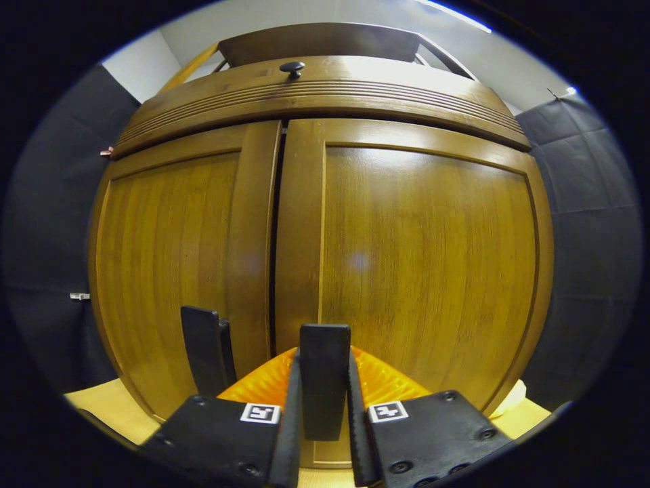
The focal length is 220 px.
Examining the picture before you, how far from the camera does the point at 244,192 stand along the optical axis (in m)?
0.154

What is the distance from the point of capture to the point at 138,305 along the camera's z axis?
15.0cm

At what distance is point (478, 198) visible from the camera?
0.471 ft

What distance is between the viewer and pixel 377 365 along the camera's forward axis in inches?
4.04

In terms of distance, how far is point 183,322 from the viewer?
0.116 metres

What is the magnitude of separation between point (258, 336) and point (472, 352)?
18.1cm

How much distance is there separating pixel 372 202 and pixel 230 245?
109mm

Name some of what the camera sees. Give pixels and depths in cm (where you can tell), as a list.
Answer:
- small knob [292, 67]
- cabinet [319, 88]: 16.0 cm

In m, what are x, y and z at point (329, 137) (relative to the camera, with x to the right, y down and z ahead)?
(0.004, -0.095, 0.151)

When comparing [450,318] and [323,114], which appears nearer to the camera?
[450,318]

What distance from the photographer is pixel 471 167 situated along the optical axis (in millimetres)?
145

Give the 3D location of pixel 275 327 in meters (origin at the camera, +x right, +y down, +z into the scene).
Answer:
(-0.036, 0.069, 0.145)

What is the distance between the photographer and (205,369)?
0.363 ft

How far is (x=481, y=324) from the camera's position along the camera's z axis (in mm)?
136

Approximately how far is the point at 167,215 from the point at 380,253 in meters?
0.182

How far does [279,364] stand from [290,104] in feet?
0.745
